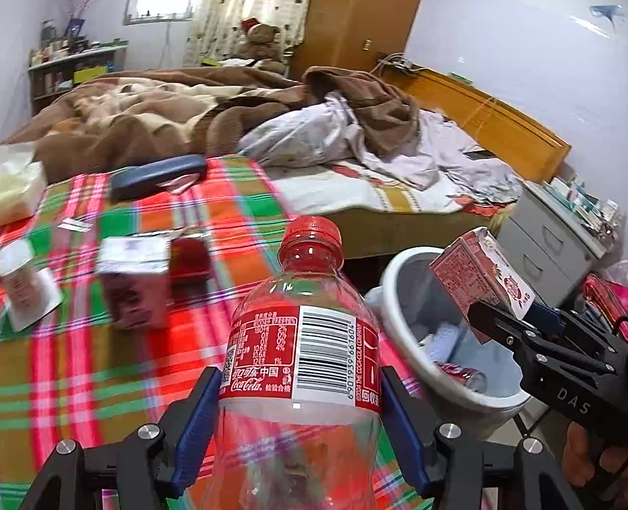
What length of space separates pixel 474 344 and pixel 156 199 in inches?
19.70

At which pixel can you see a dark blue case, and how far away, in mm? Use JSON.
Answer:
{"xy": [157, 178], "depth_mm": 352}

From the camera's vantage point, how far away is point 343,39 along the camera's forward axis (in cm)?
166.7

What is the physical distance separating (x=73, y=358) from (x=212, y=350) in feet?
0.391

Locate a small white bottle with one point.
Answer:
(17, 273)

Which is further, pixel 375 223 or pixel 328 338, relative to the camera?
pixel 375 223

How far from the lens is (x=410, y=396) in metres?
0.090

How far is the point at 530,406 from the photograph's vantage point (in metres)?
0.814

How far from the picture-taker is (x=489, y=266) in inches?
6.97

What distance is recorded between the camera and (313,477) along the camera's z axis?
0.222 feet

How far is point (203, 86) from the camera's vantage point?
943 mm

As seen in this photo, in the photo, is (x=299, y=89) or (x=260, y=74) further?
(x=260, y=74)

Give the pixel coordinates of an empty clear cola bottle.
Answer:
[300, 342]

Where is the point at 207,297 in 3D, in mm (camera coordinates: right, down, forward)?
(-94, 37, 253)

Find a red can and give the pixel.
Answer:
[461,373]

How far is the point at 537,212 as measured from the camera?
855 mm

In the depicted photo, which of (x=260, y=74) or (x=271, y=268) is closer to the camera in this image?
(x=271, y=268)

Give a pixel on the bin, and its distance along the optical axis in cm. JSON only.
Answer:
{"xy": [395, 283], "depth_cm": 31.9}

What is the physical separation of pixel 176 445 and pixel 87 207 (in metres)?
0.368

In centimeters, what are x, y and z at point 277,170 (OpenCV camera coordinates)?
(-8.7, -21.2, 72.3)

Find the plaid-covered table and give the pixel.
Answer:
(11, 390)

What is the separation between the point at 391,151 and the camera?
963 millimetres

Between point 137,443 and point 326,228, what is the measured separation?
0.114 m
